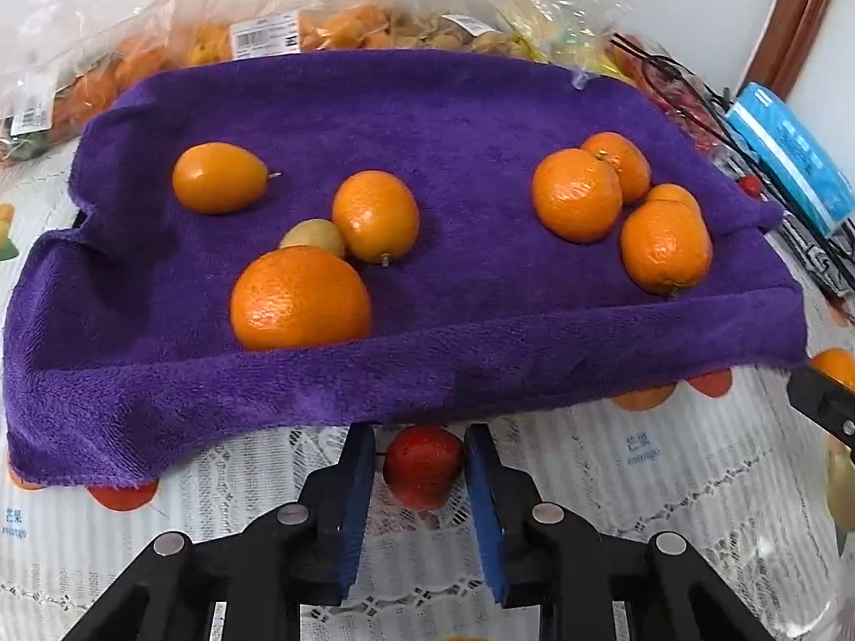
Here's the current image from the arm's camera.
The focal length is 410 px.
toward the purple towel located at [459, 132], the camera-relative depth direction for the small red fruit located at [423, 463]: farther
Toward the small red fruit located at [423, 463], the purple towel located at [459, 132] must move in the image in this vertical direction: down.
